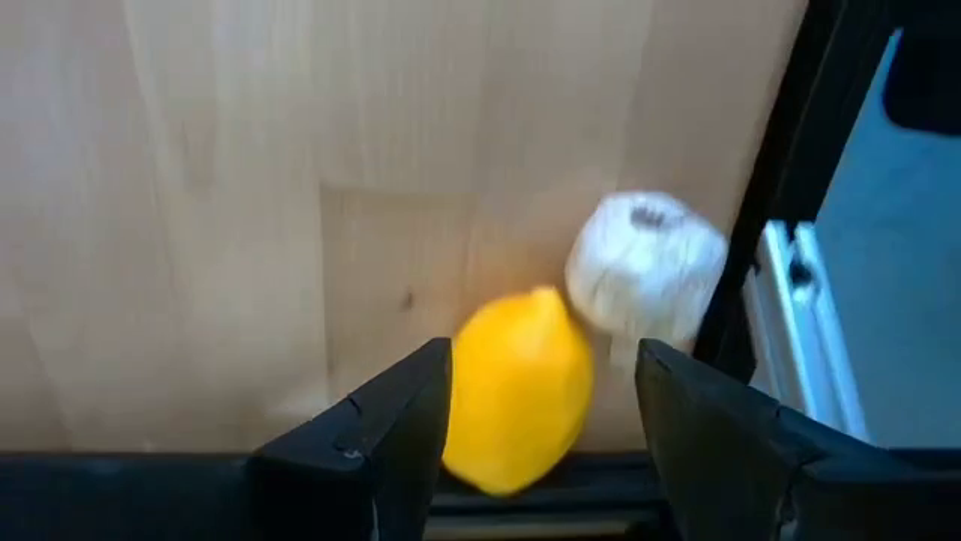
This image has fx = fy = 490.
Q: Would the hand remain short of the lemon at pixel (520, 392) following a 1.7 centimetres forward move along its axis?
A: yep
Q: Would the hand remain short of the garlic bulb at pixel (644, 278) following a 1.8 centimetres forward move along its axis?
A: yep
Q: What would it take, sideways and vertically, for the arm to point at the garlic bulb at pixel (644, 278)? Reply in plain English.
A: Adjust 3.6 centimetres right and 0.7 centimetres up.
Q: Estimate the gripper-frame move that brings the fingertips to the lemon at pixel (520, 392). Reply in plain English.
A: Go 0.1 centimetres right, 3.0 centimetres down and 3.3 centimetres forward.
